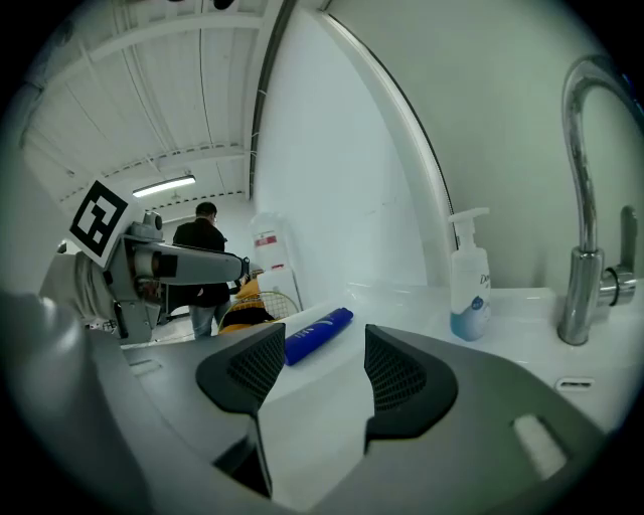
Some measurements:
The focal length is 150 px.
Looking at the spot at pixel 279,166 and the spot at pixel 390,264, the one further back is the spot at pixel 279,166.
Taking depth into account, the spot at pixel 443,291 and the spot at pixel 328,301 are 11.5 inches apart.
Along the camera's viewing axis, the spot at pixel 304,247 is 34.9 inches out.
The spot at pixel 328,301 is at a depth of 16.8 inches.
